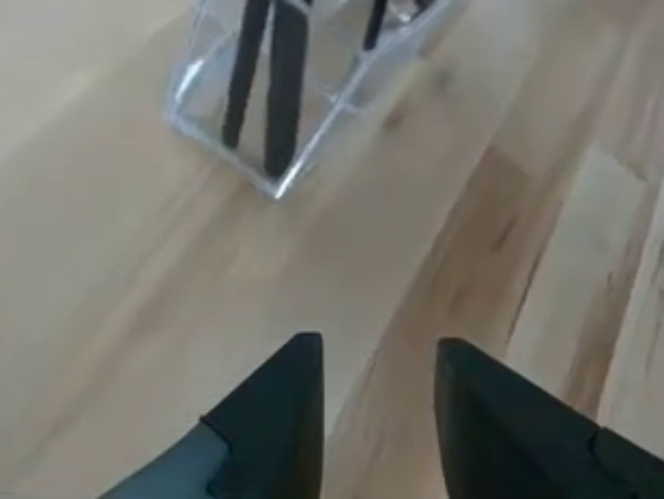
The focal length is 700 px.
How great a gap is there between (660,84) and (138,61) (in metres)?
0.291

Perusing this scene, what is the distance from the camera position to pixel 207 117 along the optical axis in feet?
0.843

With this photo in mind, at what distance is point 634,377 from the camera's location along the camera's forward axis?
283 millimetres

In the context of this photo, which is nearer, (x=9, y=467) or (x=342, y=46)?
(x=9, y=467)

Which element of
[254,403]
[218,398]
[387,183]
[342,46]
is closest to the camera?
[254,403]

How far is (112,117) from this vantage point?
0.793 feet

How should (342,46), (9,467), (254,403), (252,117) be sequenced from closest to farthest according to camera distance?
(254,403)
(9,467)
(252,117)
(342,46)

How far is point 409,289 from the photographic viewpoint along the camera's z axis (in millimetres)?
258

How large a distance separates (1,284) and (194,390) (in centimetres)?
6.4

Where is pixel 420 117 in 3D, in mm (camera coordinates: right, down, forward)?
(38, -57, 303)

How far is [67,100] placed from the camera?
0.779 feet

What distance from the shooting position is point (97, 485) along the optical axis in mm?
187

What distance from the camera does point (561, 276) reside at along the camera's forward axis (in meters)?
0.293

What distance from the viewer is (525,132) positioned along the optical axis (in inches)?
12.84

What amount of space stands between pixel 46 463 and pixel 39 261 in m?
0.060

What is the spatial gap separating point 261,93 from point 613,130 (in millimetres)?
197

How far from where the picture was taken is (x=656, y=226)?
333mm

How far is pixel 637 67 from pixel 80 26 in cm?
29.7

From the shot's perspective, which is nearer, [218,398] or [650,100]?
[218,398]

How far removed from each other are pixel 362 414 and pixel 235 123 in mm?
108

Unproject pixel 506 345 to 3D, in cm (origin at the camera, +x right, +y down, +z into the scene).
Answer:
(6.6, 3.6, 26.4)

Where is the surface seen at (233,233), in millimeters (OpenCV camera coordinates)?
(-34, -5, 239)

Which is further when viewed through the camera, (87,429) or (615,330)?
(615,330)
